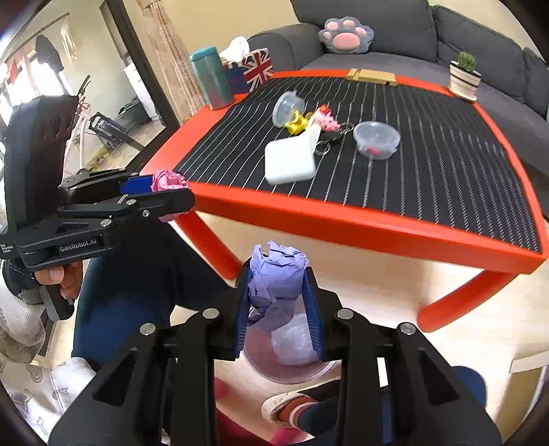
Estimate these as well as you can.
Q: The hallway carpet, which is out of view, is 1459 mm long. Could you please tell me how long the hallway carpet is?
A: 1459 mm
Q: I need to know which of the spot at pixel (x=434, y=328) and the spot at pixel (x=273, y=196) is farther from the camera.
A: the spot at pixel (x=434, y=328)
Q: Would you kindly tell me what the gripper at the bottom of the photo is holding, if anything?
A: It is holding a crumpled ball of purple paper between its two black fingers.
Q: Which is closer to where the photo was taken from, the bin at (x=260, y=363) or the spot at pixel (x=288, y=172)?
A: the spot at pixel (x=288, y=172)
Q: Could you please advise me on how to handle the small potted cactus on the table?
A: Hold it by its white pot and keep it upright, avoiding the spiny plant.
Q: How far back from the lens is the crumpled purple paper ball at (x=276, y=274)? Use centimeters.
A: 10.9 cm
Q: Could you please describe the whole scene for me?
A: The photo shows a living area with a striped black table edged in orange-red, holding a tumbler, a potted cactus, clear containers and other small items. A grey sofa with a paw-shaped cushion stands behind it. A black gripper reaches in from the bottom, and another handheld gripper device is held by a person on the left.
